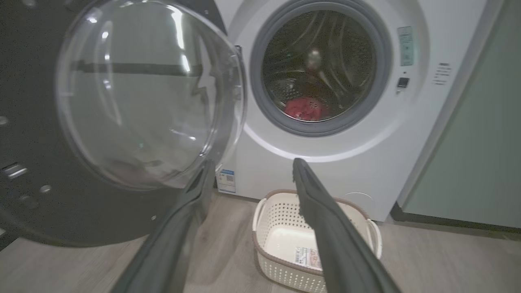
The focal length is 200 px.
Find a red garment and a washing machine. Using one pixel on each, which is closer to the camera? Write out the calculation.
Red garment: at (304, 108), depth ~ 55.2 cm
Washing machine: at (360, 63), depth ~ 45.3 cm
Compare the depths: 45.3 < 55.2
Closer: washing machine
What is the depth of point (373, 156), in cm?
54.5
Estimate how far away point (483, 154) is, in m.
0.474
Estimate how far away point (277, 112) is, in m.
0.575
